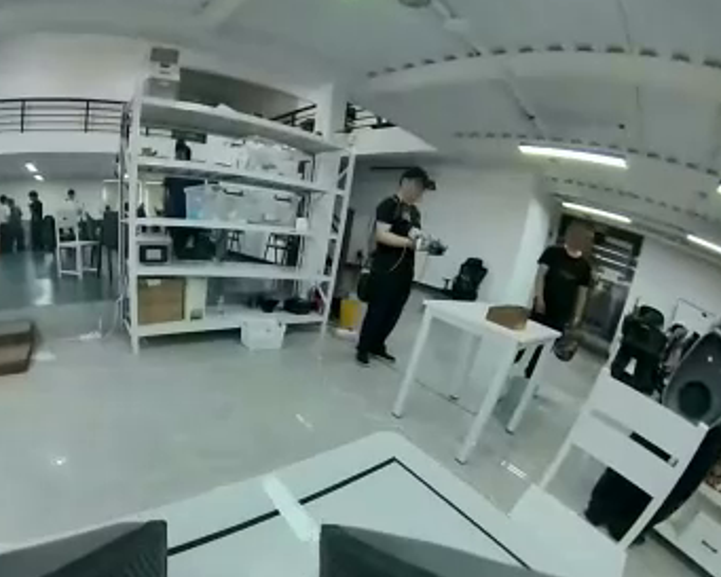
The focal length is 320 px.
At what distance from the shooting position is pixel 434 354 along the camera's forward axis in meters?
3.476

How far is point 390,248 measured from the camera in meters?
2.701

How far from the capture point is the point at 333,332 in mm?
3442

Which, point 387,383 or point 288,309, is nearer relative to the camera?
point 387,383

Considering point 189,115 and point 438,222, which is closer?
point 189,115

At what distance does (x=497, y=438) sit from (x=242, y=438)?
1.704m

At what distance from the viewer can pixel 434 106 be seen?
4.083 m

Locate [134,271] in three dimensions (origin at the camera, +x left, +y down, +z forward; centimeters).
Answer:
(156.7, -20.1, 191.1)

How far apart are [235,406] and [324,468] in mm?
1575

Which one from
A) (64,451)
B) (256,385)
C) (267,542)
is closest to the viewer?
(267,542)

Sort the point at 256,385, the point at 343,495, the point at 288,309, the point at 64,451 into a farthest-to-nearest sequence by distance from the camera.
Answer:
the point at 288,309 → the point at 256,385 → the point at 64,451 → the point at 343,495

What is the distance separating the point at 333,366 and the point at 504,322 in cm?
136.9

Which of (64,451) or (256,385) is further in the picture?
(256,385)

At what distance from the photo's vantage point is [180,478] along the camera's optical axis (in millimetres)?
1015

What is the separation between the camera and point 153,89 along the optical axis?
1923mm

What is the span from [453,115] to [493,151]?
1.297 meters

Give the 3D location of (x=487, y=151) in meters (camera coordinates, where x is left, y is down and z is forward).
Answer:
(-2.066, -2.182, 5.291)

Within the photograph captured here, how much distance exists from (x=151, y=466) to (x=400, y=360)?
241.8 cm

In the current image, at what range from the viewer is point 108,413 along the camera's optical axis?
1.223 m

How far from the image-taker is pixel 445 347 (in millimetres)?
3760

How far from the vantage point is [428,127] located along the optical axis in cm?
471.3

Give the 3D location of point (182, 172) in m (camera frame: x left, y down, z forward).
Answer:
(1.360, -1.031, 2.351)

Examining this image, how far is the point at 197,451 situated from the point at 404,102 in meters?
4.374
